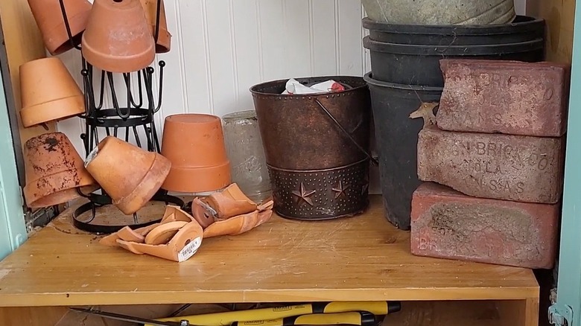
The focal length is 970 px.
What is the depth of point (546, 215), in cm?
134.9
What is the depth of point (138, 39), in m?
1.517
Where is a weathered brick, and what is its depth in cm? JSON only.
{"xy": [483, 228], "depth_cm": 139.1}
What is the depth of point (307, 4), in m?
1.714
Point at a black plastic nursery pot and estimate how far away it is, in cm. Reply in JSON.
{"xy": [458, 32], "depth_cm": 140.0}
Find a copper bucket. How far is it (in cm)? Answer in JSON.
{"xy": [316, 147], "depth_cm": 157.8}
